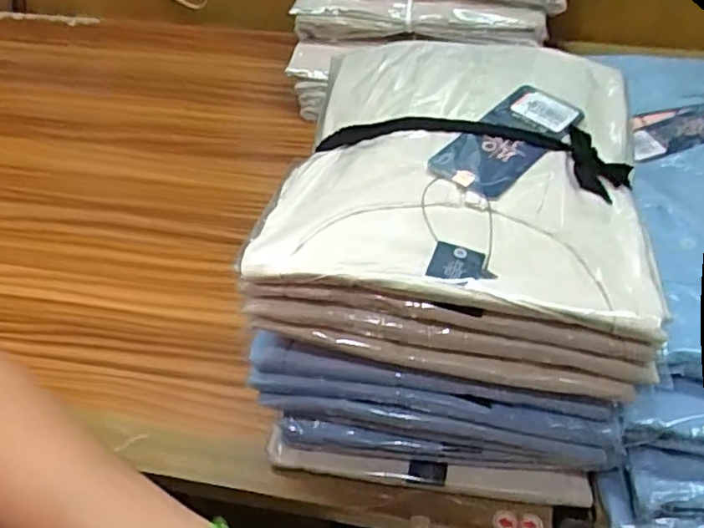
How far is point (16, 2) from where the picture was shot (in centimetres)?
95.3

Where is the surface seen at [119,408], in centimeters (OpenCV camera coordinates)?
(-17.5, 10.9, 50.2)

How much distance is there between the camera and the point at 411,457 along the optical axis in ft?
1.423

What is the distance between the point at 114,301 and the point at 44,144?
0.909 ft

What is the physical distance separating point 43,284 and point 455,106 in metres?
0.396

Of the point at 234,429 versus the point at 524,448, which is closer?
the point at 524,448

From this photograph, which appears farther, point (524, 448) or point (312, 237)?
point (524, 448)

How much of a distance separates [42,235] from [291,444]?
0.343 m

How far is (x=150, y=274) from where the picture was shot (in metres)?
0.593

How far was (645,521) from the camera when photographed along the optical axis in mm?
388

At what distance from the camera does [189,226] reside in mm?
641

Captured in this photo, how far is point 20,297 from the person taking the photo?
58.5cm

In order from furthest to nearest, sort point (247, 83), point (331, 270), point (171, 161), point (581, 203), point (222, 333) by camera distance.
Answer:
point (247, 83) > point (171, 161) > point (222, 333) > point (581, 203) > point (331, 270)

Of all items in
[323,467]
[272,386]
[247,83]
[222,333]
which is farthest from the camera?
[247,83]

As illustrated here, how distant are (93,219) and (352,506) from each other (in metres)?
0.380

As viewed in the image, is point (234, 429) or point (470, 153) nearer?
point (470, 153)

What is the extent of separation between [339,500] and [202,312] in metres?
0.203

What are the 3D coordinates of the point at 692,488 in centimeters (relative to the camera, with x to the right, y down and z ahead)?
(19.5, 12.9, 38.3)

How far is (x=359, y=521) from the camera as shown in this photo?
0.447 metres

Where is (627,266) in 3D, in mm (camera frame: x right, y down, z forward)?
(138, 1, 336)

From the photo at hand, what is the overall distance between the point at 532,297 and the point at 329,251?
102 millimetres

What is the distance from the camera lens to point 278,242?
35.2cm

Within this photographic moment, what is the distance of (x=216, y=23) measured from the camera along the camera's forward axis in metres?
0.891
